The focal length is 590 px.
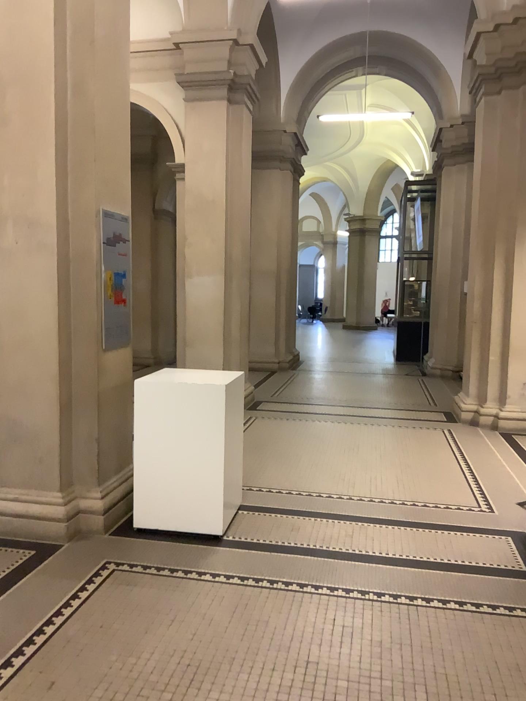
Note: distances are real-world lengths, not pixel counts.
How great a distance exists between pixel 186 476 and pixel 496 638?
1933 mm

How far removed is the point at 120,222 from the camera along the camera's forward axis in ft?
12.8

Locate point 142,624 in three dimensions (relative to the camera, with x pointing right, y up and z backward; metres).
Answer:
(-0.56, -1.31, -2.73)

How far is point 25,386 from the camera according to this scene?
3.74m

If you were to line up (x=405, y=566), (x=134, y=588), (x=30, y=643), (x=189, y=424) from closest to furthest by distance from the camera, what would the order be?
(x=30, y=643) → (x=134, y=588) → (x=405, y=566) → (x=189, y=424)

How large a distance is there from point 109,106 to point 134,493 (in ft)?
8.16

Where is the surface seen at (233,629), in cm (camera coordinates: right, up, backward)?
(-13, -132, -270)

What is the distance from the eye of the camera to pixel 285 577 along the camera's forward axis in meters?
3.20

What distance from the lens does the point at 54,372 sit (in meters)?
3.70

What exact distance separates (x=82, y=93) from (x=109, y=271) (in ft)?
3.62

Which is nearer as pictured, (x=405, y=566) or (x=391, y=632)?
(x=391, y=632)

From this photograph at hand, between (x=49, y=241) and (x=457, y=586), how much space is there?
310 cm

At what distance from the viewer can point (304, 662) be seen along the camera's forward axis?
248 cm

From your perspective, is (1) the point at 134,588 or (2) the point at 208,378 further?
(2) the point at 208,378

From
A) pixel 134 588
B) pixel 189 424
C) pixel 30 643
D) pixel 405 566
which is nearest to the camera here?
pixel 30 643

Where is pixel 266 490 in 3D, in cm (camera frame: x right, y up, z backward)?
(3, -115, -457)

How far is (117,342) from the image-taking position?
13.1 ft

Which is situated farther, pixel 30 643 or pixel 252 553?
pixel 252 553

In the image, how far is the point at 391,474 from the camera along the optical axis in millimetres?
4926

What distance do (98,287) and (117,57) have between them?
146cm

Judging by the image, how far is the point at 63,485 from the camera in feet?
12.3

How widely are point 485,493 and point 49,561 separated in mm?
3174

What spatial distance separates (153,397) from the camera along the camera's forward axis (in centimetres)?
372
